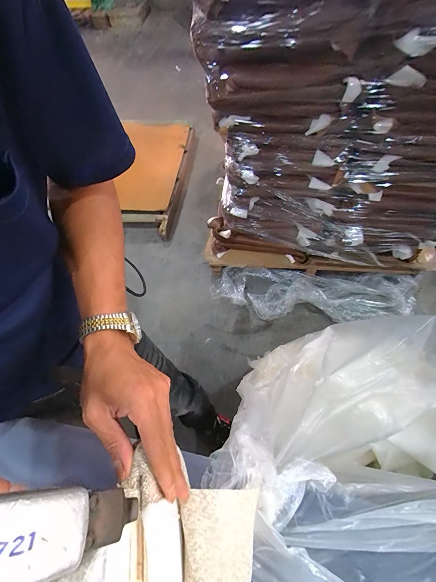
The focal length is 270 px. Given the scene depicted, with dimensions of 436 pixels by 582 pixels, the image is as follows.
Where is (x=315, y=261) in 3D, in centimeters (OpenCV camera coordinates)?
(44.3, -13.6, 124.3)

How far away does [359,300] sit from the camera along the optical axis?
126.9 cm

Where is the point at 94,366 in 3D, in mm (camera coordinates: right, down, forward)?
(-118, 72, 262)

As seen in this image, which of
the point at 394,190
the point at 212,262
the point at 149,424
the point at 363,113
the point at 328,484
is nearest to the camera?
the point at 149,424

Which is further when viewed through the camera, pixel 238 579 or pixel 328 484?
pixel 328 484

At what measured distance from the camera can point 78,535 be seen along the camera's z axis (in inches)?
6.09

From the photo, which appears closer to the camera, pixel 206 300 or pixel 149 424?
pixel 149 424

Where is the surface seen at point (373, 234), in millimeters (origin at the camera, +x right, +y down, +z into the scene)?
(613, -223, 1076)

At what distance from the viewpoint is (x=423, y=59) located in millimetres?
606

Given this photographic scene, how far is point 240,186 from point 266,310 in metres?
0.56

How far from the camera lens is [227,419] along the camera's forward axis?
3.448 ft

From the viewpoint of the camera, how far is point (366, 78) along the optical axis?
2.283ft

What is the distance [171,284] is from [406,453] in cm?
115.2

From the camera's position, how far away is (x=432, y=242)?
1.05 meters

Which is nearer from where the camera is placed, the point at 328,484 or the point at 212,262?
the point at 328,484

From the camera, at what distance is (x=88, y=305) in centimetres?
29.6

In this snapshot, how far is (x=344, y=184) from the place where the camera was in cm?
96.8

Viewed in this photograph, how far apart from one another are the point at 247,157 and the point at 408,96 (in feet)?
1.58

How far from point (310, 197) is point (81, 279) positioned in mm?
973

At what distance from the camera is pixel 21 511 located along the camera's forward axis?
0.462ft

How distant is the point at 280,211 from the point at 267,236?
0.14m

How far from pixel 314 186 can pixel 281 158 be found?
16.1 centimetres

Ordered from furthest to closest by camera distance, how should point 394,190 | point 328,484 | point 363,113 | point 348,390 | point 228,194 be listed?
point 228,194
point 394,190
point 363,113
point 348,390
point 328,484
